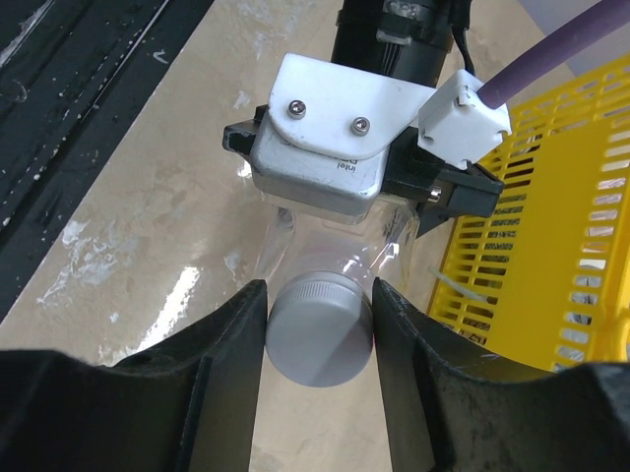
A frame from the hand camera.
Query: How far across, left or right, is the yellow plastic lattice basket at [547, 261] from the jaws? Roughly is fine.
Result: 22 cm right
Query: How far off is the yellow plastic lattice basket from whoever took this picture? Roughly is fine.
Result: 38 cm
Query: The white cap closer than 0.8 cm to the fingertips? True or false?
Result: false
